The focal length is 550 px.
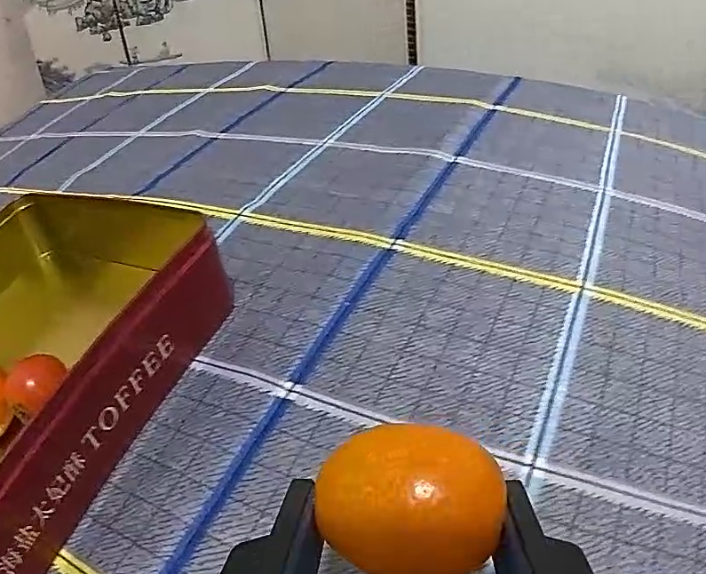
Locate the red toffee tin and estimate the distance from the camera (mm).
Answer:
(88, 455), 190 mm

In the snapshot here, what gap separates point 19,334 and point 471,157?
1.033ft

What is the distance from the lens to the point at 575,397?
8.16 inches

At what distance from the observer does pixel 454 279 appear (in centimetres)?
27.1

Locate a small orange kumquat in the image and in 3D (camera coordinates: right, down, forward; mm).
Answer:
(411,503), at (10, 39, 92)

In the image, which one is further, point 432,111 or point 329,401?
point 432,111

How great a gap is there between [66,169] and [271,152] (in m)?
0.212

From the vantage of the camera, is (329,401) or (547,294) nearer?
(329,401)

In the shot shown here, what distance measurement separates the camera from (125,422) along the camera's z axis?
0.209m

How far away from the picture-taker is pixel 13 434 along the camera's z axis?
22.5 cm

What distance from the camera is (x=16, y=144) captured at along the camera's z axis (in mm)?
560

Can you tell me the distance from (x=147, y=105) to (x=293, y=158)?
27.1cm

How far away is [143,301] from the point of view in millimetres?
211

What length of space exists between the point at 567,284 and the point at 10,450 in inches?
10.03

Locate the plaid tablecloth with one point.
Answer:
[630, 322]

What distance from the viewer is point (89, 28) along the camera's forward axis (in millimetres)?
1379

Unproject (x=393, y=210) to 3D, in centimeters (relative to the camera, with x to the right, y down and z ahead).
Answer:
(2.4, -4.6, 32.5)

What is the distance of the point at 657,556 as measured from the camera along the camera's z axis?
149 millimetres

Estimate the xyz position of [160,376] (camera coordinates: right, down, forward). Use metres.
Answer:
(-0.085, 0.037, 0.227)

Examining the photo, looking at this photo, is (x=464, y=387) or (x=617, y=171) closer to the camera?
(x=464, y=387)
